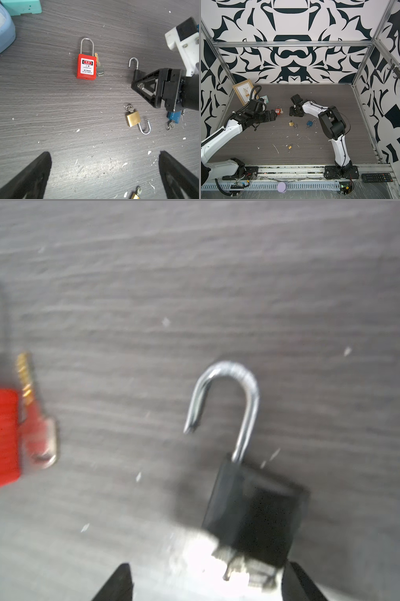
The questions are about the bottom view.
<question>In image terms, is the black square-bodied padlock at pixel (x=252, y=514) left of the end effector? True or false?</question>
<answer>False</answer>
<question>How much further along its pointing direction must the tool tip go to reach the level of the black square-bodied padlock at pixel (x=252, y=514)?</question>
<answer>0.7 cm</answer>
